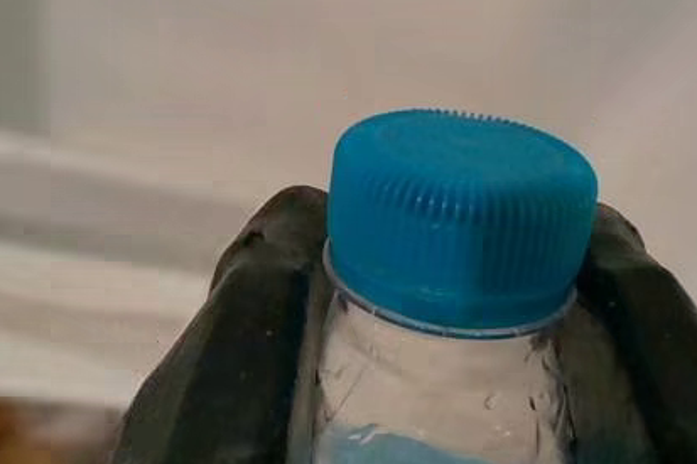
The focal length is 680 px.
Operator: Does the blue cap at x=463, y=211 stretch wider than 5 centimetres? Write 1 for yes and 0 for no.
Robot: 0
